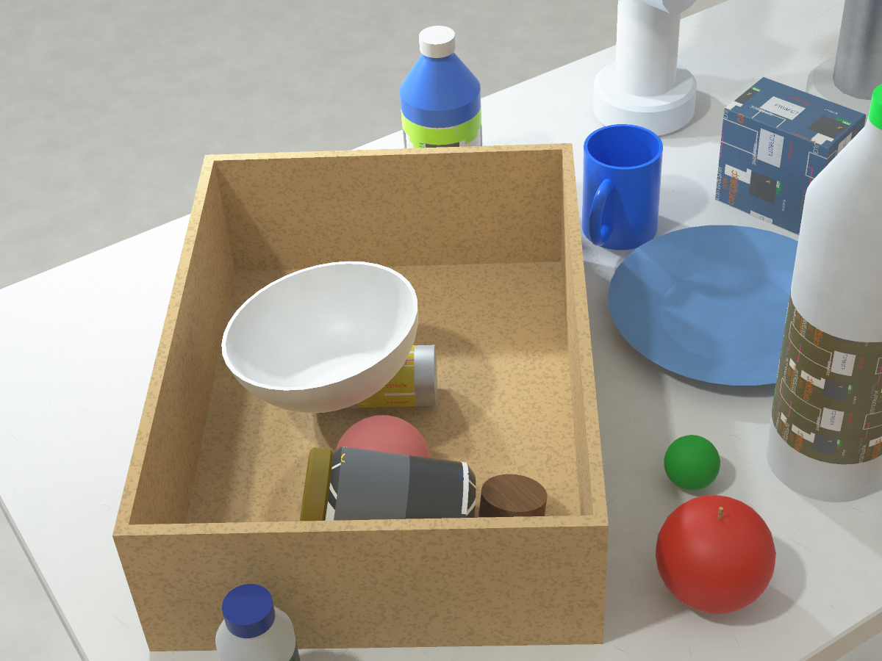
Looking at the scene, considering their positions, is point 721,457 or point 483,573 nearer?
point 483,573

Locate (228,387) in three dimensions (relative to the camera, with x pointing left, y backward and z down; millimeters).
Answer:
(169, -1107, 45)

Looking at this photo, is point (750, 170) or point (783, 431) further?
point (750, 170)

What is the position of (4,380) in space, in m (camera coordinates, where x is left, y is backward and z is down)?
(0.353, -1.131, 0.040)

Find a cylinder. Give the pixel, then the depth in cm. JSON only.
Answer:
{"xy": [512, 497], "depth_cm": 96.0}

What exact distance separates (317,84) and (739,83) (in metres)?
1.526

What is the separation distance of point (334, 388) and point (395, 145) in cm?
45.5

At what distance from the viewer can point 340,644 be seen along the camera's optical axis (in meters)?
0.919

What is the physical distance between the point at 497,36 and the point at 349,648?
2158 mm

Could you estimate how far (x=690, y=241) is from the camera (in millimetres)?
1195

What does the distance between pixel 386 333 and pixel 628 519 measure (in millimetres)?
227

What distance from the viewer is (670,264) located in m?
1.181

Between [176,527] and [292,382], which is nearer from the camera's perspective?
[176,527]

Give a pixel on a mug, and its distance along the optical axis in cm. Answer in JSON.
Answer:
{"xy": [619, 190], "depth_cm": 117.2}

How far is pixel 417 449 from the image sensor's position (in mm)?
972

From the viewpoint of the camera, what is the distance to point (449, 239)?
1188mm

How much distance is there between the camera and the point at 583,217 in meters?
1.224

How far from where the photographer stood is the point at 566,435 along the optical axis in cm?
105.1

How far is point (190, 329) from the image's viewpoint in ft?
3.402
